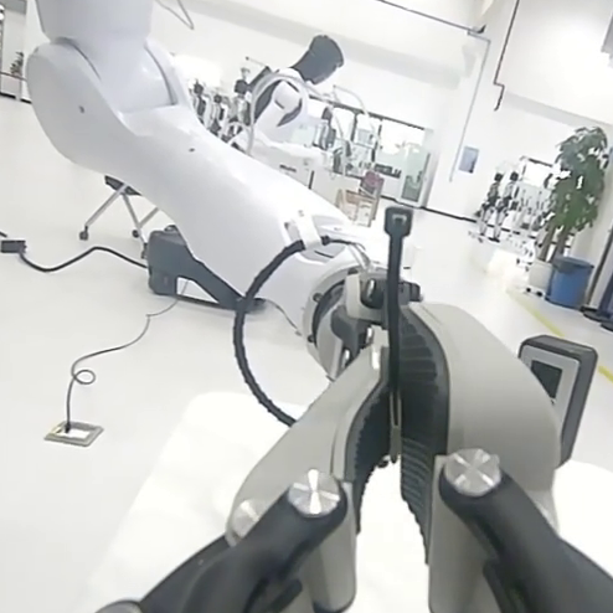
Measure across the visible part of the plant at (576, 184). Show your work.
Real span ≈ 117.1 cm
Edges: (565, 246), (588, 128)
Span in the image = √((588 − 565)² + (246 − 128)²) = 120 px
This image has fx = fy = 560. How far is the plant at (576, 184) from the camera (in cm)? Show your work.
Distance from the camera = focal length × real span / span in the image = 560 × 117.1 / 120 = 546.5 cm
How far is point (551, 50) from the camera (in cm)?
655.1
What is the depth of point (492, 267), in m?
5.938
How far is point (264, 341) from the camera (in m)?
2.761
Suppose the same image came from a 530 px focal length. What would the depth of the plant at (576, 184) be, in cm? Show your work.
Distance from the camera = focal length × real span / span in the image = 530 × 117.1 / 120 = 517.2 cm
